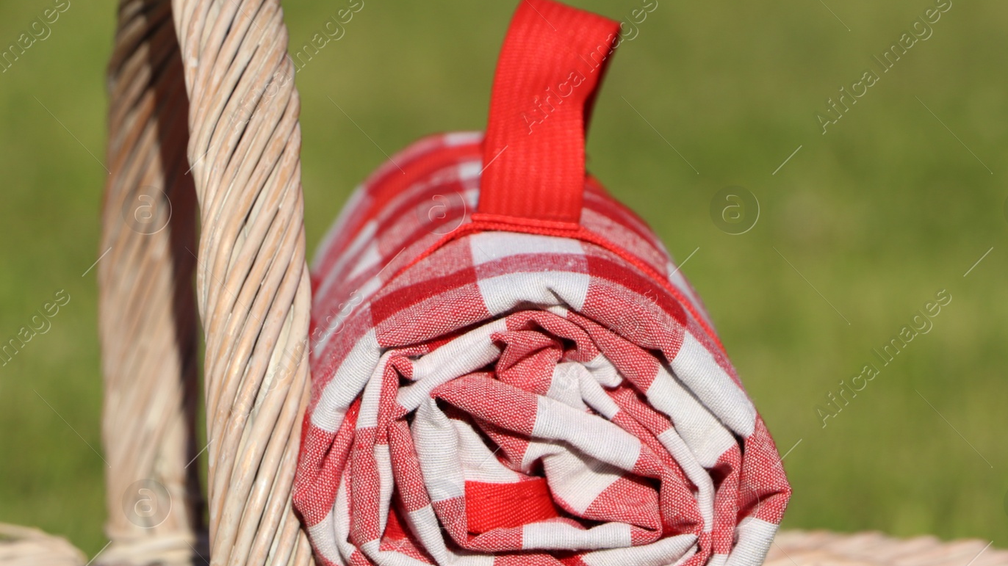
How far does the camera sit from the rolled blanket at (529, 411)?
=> 47.0 centimeters
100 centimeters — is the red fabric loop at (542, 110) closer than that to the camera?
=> yes
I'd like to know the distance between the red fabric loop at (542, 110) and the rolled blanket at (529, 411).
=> 9.4 centimeters
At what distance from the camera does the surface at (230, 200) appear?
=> 46.3 centimeters
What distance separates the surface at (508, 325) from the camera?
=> 47.5 centimeters
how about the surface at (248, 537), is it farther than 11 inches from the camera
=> yes
